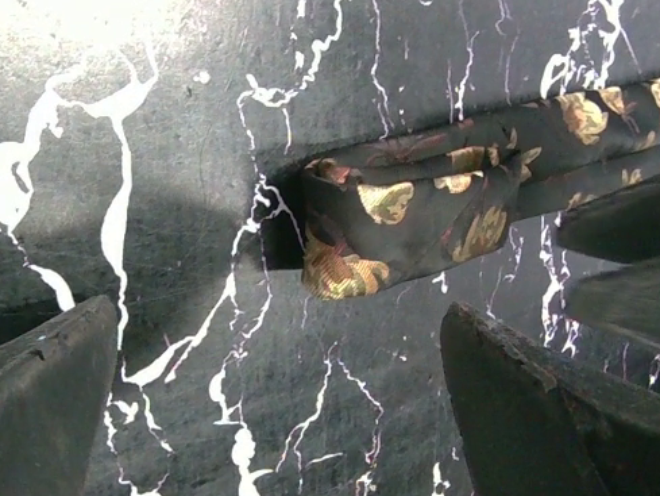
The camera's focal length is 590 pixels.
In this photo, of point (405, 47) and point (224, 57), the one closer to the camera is point (224, 57).
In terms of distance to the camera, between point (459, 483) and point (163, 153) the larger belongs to point (459, 483).
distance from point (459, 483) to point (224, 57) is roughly 21.7 cm
